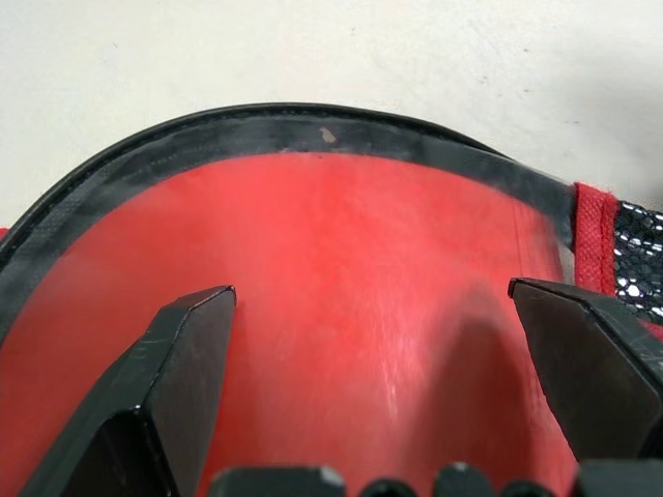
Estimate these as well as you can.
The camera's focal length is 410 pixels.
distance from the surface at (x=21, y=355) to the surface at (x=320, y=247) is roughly 8 centimetres
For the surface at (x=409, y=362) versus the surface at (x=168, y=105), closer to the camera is the surface at (x=409, y=362).
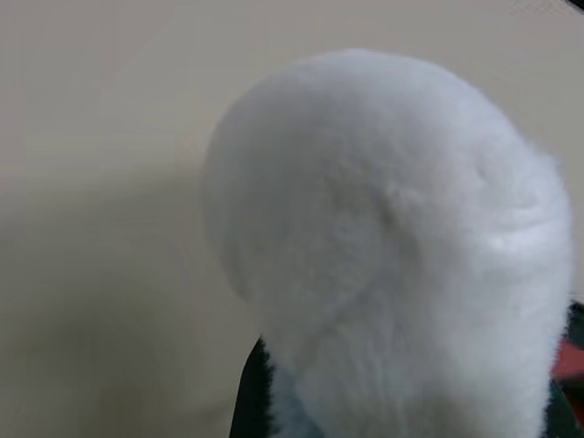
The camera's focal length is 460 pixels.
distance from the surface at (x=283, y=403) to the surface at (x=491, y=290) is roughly 4 centimetres
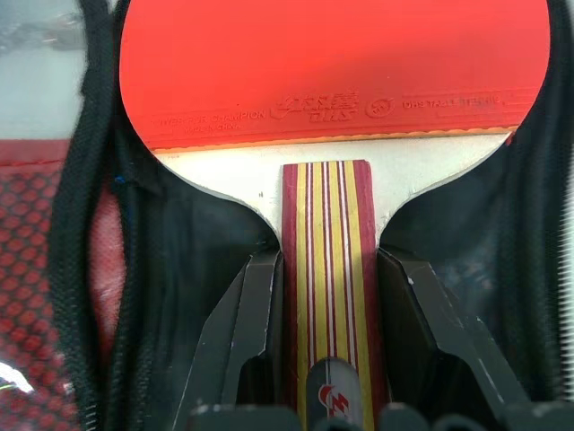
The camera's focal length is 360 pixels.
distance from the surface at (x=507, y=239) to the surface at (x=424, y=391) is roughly 7 centimetres
